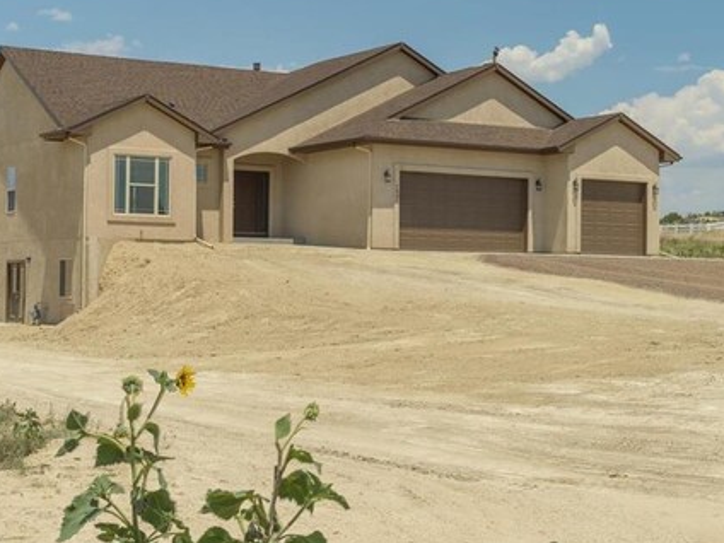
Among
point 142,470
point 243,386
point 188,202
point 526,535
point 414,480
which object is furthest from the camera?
point 188,202

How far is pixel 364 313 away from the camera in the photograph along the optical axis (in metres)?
25.7

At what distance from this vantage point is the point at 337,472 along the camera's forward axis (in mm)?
11938

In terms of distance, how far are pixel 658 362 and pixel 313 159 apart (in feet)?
70.0

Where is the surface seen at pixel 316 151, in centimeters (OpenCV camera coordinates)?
(-134, -358, 3836)

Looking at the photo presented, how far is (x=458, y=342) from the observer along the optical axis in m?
22.5

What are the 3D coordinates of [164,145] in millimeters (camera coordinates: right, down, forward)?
(-5097, -3250, 33611)

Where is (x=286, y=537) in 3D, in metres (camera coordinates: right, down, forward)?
(-0.29, 1.01, 4.95)

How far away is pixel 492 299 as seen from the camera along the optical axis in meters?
26.1

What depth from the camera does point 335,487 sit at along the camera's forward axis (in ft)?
36.9

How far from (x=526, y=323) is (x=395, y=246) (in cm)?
1369

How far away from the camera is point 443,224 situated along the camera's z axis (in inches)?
1490

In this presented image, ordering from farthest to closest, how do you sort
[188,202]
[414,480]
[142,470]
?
[188,202]
[414,480]
[142,470]

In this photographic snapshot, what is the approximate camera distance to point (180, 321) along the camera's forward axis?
27.3 m

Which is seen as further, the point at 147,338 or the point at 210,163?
the point at 210,163

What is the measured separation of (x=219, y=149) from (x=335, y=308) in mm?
12734

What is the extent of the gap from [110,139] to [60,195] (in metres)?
2.39

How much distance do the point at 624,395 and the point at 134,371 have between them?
8755 mm

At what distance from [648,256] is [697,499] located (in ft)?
98.0

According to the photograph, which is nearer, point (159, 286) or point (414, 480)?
point (414, 480)

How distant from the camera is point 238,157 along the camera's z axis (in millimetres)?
38544

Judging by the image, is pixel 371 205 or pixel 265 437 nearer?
pixel 265 437

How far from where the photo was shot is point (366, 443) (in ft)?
45.8
